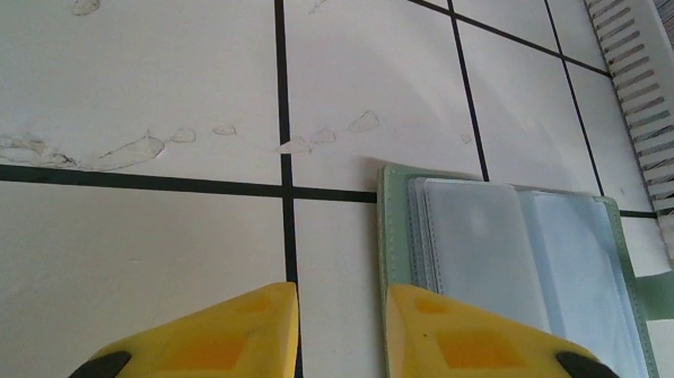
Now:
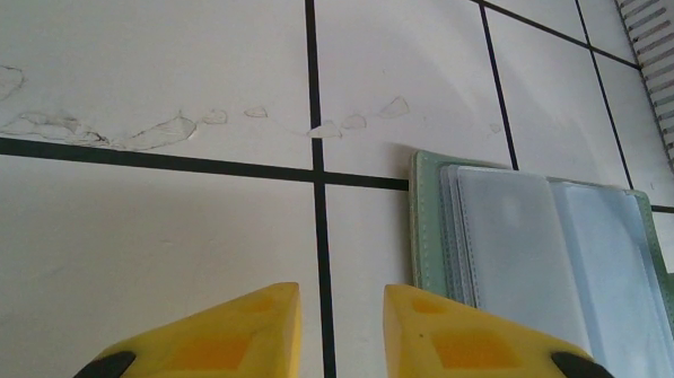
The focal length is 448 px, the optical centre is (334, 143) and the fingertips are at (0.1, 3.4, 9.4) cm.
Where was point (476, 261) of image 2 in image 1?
[442, 272]
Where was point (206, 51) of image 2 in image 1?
[174, 71]
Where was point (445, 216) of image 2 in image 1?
[412, 227]
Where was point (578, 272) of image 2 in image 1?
[545, 279]
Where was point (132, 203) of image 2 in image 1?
[99, 223]
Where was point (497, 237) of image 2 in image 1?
[463, 247]
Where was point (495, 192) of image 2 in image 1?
[462, 203]
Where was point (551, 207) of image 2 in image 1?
[519, 215]
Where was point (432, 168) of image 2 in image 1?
[400, 181]
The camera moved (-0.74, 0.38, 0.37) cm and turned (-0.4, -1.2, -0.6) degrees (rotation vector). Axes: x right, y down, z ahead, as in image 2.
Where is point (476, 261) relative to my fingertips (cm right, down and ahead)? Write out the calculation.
Same point in image 1: (442, 272)
Lens distortion: small
Without the rotation = (442, 272) rotated by (0.4, 1.2, 0.6) degrees = (450, 270)
Parallax in x = 450 - 476 = -26 px
Pixels from centre = 450 - 334 = 116 px
Depth = (focal length × move right - pixels from centre × move ahead) / parallax = (448 × (-0.74) - 116 × 0.37) / (-26) = (-331.52 - 42.92) / (-26) = -374.44 / (-26) = 14.4 cm
Right of the camera = (x - centre x) × depth / focal length = (476 - 334) × 14.4 / 448 = 4.6 cm
Down from the camera = (y - centre y) × depth / focal length = (261 - 143) × 14.4 / 448 = 3.8 cm
From the fingertips = (right, down, depth) - fingertips = (4.6, 3.8, 14.4) - (0.1, 3.4, 9.4) = (4.5, 0.4, 5.0) cm
Between the fingers? no
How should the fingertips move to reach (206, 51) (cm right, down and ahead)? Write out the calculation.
Same point in image 1: (174, 71)
Lens distortion: small
Without the rotation = (174, 71) rotated by (0.4, 1.2, 0.6) degrees = (185, 67)
Parallax in x = 185 - 206 = -21 px
Pixels from centre = 185 - 334 = -149 px
Depth = (focal length × move right - pixels from centre × move ahead) / parallax = (448 × (-0.74) - (-149) × 0.37) / (-21) = (-331.52 - (-55.13)) / (-21) = -276.39 / (-21) = 13.2 cm
Right of the camera = (x - centre x) × depth / focal length = (206 - 334) × 13.2 / 448 = -3.8 cm
Down from the camera = (y - centre y) × depth / focal length = (51 - 143) × 13.2 / 448 = -2.7 cm
From the fingertips = (right, down, depth) - fingertips = (-3.8, -2.7, 13.2) - (0.1, 3.4, 9.4) = (-3.9, -6.1, 3.8) cm
Between the fingers? no
